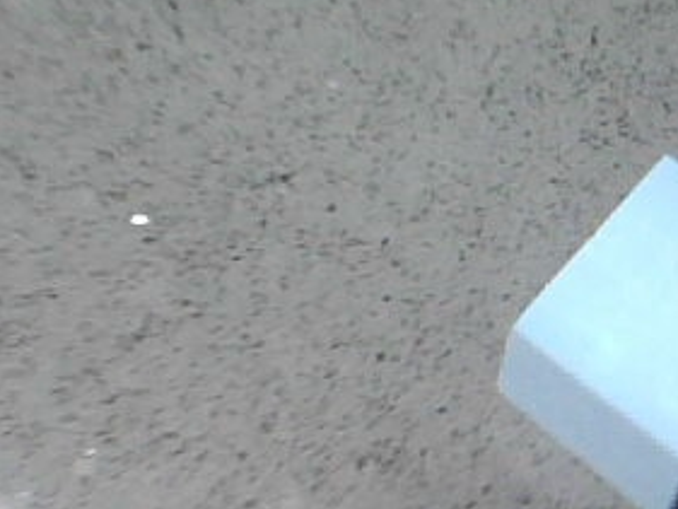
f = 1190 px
The spot at pixel (119, 377) is less than 0.9 m from camera, true?
Yep.
I need the actual distance from the spot at pixel (148, 1) to the spot at pixel (662, 227), not the on-screen one. Answer in m. No need to be exact.
0.19 m.
Which is closer: the spot at pixel (582, 307), the spot at pixel (307, 406)?
The spot at pixel (582, 307).
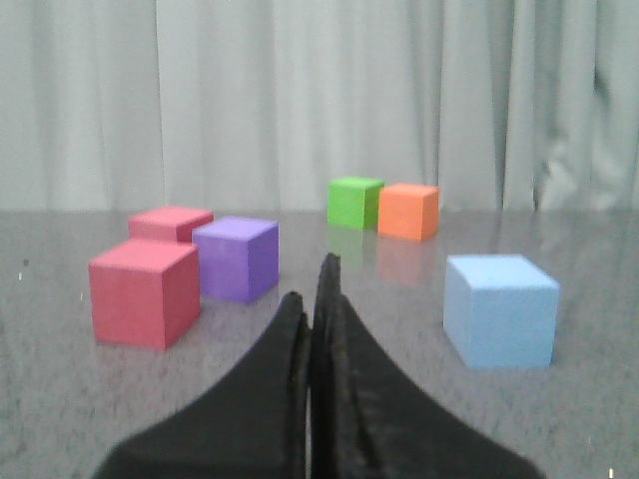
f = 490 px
The spot at pixel (301, 375) is less than 0.052 m from camera, true?
Nope.
I need the actual distance from the spot at pixel (301, 375) to the spot at pixel (601, 390), not the on-screen one. Answer in m. No need to be exact.
0.30 m.
Which is closer: the spot at pixel (601, 390), the spot at pixel (112, 210)?
The spot at pixel (601, 390).
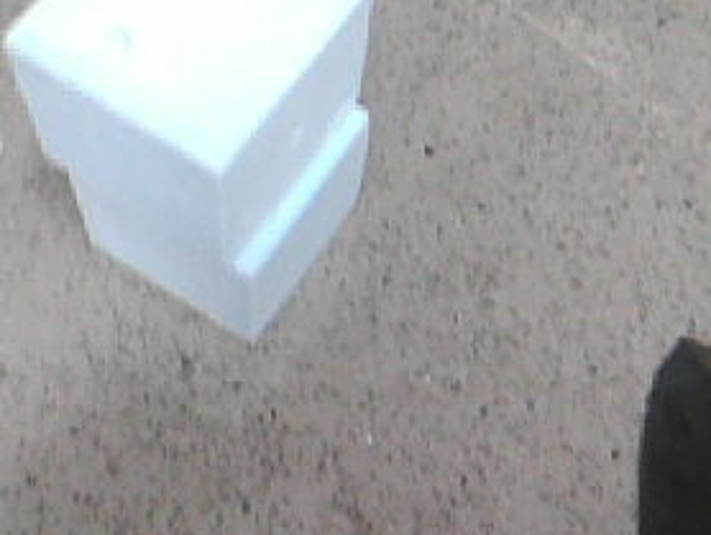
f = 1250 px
The spot at pixel (563, 305) is less than 0.7 m from camera, true?
Yep.
I need the actual distance from the spot at pixel (251, 526) to the spot at pixel (702, 154), not the on-screen one. Answer in m. No need to be exact.
0.19 m.
Which is closer: the spot at pixel (320, 354), the spot at pixel (62, 80)?
The spot at pixel (62, 80).
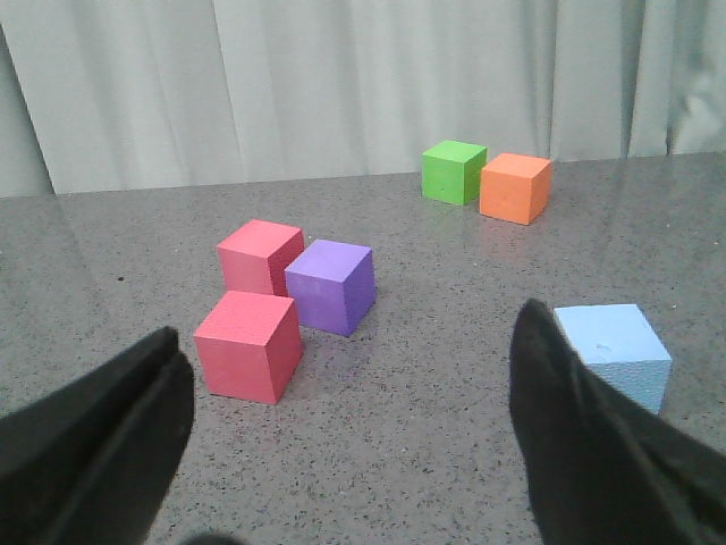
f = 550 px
The spot at pixel (357, 57) is less than 0.39 m from camera, true?
Nope.
I need the actual distance from the spot at pixel (667, 416) to the spot at pixel (648, 466), not the on-screen one. Answer in m. No need to be exact.
0.38 m.
Which is closer: the spot at pixel (633, 53), the spot at pixel (667, 416)?
The spot at pixel (667, 416).
